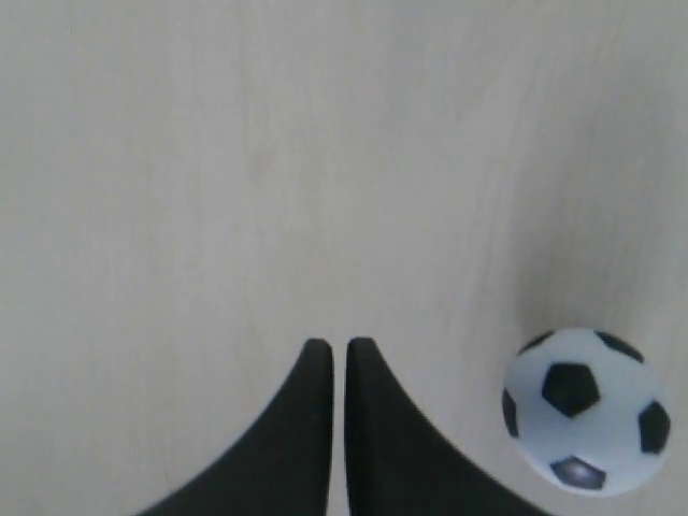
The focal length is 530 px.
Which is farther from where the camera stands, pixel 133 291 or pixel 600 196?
pixel 133 291

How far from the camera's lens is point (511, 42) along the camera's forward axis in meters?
0.13

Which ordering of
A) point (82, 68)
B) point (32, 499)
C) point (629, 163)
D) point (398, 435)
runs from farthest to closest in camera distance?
1. point (32, 499)
2. point (82, 68)
3. point (629, 163)
4. point (398, 435)

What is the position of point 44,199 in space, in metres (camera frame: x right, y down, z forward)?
(-0.093, -0.011, 0.168)

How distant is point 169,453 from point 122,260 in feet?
0.21

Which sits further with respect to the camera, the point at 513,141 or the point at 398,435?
the point at 513,141

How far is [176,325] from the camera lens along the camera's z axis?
0.539 ft

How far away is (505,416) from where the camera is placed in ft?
0.41

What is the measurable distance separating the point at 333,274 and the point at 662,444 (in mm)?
85

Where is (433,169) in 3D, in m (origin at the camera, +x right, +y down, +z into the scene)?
(0.024, -0.017, 0.139)

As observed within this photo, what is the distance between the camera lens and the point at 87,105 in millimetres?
159

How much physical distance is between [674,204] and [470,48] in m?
0.06

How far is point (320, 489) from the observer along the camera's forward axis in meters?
0.06

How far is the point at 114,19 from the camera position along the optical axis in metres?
0.15

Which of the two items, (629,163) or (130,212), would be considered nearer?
(629,163)

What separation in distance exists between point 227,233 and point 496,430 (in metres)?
0.09

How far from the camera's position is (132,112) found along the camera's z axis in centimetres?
15.6

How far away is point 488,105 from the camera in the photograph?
13.3 cm

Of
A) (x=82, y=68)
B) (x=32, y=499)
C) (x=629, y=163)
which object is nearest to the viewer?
(x=629, y=163)

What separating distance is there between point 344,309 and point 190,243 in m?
0.05

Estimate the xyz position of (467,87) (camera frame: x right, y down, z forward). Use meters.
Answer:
(0.031, -0.037, 0.134)

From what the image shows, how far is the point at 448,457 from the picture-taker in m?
0.07

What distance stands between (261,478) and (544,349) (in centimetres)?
7.6
